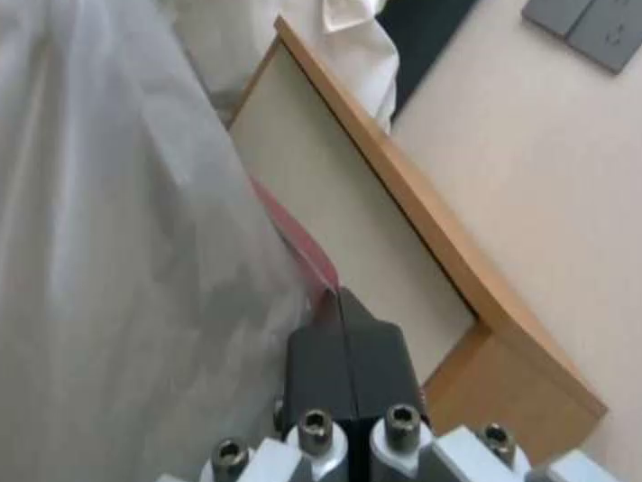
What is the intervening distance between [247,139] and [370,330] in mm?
421

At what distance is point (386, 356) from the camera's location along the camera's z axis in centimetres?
11.1

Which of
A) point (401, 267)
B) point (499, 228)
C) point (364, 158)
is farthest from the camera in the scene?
point (499, 228)

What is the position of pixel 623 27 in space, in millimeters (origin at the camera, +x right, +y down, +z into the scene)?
(396, -209, 594)

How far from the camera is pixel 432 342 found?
298mm

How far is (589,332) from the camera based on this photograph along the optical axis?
0.53m

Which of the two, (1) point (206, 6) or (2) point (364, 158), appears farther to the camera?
(1) point (206, 6)

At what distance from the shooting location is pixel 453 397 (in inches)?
11.65

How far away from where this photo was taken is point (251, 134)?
1.681 ft

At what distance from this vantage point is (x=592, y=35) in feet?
2.03

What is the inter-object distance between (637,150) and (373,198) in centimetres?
39.3

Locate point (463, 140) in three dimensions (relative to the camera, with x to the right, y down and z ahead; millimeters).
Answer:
(226, -120, 715)

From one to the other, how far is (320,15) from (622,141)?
1.351 feet

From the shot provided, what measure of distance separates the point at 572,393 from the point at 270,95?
1.256 feet

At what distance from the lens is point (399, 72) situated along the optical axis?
2.592ft

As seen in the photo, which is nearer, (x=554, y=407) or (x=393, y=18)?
(x=554, y=407)

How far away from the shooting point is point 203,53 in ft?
1.85

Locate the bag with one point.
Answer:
(53, 262)
